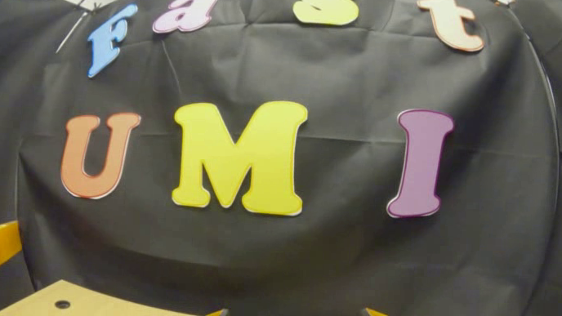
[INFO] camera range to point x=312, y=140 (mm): 633
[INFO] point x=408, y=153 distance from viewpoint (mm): 591
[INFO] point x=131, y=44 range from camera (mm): 734
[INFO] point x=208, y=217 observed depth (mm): 644
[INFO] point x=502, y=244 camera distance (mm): 476
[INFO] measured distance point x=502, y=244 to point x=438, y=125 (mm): 409
